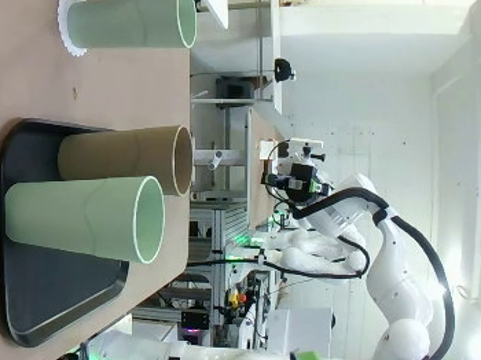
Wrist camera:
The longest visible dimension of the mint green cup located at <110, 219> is 16.4 centimetres.
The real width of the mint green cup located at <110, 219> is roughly 6.8 centimetres.
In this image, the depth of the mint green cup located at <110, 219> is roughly 43.8 centimetres.
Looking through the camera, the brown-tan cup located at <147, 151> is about 56.4 centimetres away.
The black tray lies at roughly 60.6 centimetres from the camera.
